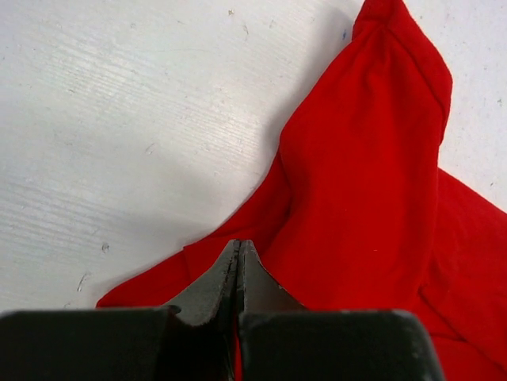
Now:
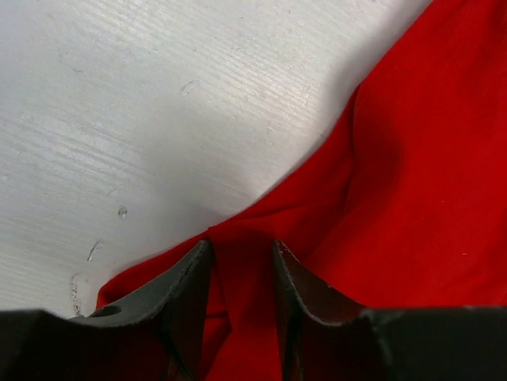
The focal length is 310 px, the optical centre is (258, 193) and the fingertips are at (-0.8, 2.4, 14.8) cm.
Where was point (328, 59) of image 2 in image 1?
[254, 118]
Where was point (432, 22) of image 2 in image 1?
[324, 87]
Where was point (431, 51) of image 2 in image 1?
[326, 107]
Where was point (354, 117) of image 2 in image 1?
[281, 157]
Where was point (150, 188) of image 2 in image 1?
[126, 226]
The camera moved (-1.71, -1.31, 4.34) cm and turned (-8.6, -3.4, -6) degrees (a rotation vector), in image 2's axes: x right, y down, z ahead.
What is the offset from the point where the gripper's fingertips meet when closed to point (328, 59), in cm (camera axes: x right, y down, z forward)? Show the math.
In image 1: (254, 118)
Lens distortion: small
With the camera's turn undone = (254, 118) rotated by (8.6, 3.4, 6) degrees = (283, 67)
Shift in x = 283 − 328 = -45 px
Pixels from centre = 283 − 258 = 25 px
Depth = (focal length × move right − pixels from centre × move ahead) ÷ shift = (310 × (-1.71) − 25 × 4.34) ÷ (-45) = (-530.1 − 108.5) ÷ (-45) = -638.6 ÷ (-45) = 14.2 cm
Right of the camera = (x − centre x) × depth ÷ focal length = (328 − 258) × 14.2 ÷ 310 = 3.2 cm
Down from the camera = (y − centre y) × depth ÷ focal length = (59 − 193) × 14.2 ÷ 310 = -6.1 cm
Offset = (right, down, depth) − fingertips = (3.2, -6.1, 14.2) − (-0.8, 2.4, 14.8) = (4.0, -8.5, -0.6) cm
Between the fingers? no
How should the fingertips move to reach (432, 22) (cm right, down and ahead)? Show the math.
In image 1: (324, 87)
Lens distortion: small
With the camera's turn undone = (324, 87) rotated by (8.6, 3.4, 6) degrees = (363, 39)
Shift in x = 363 − 432 = -69 px
Pixels from centre = 363 − 258 = 105 px
Depth = (focal length × move right − pixels from centre × move ahead) ÷ shift = (310 × (-1.71) − 105 × 4.34) ÷ (-69) = (-530.1 − 455.7) ÷ (-69) = -985.8 ÷ (-69) = 14.3 cm
Right of the camera ≈ 8.2 cm
Down from the camera ≈ -8.0 cm
Offset = (right, down, depth) − fingertips = (8.2, -8.0, 14.3) − (-0.8, 2.4, 14.8) = (9.0, -10.4, -0.5) cm
Between the fingers? no
